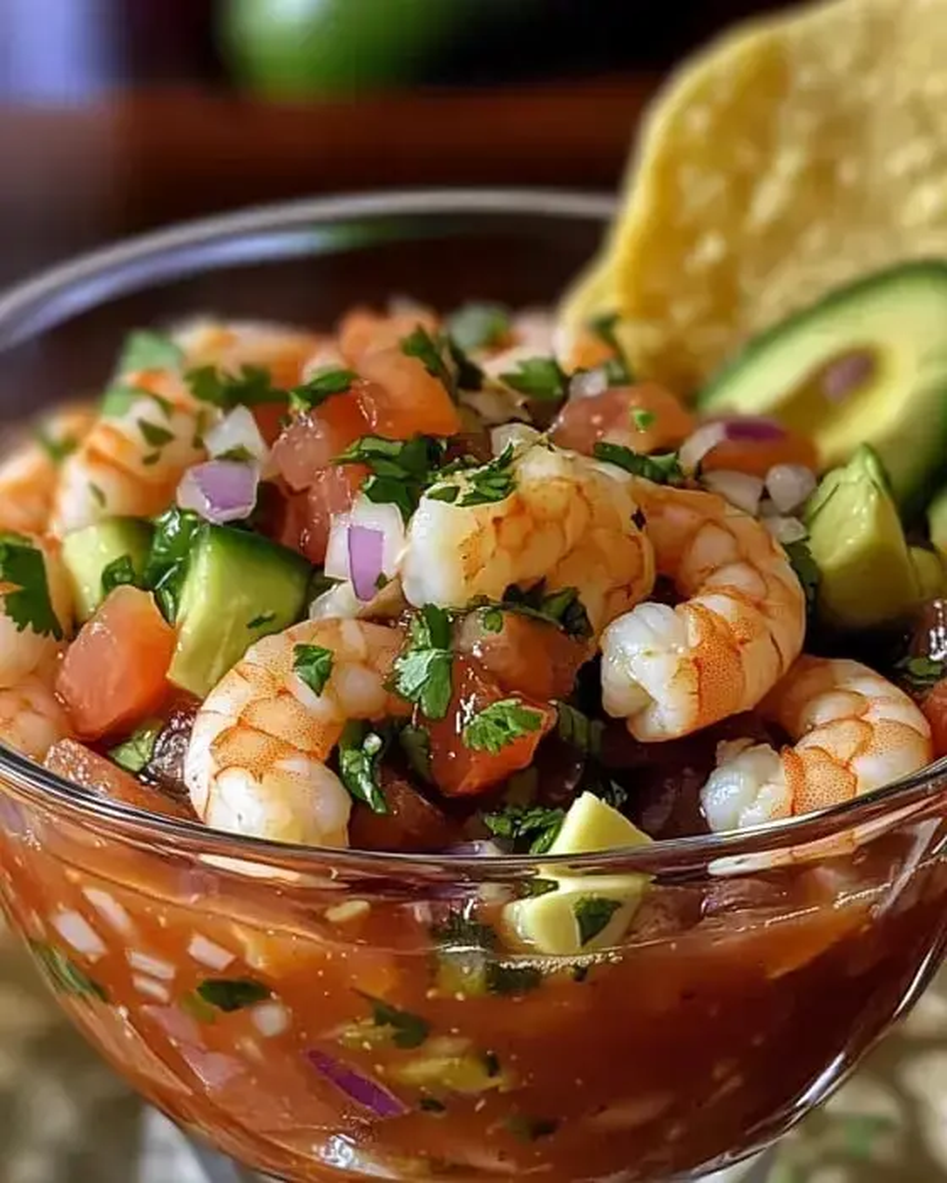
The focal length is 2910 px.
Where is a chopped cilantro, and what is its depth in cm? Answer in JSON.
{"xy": [171, 556], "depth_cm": 43.7}
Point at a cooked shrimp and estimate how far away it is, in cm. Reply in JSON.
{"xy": [707, 622], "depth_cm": 40.2}
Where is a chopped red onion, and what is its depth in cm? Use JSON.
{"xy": [357, 1085], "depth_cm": 40.2}
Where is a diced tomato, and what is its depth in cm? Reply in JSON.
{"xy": [117, 665], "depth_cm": 42.0}
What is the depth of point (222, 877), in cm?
38.5
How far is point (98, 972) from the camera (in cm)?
41.7
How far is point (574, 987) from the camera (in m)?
0.39
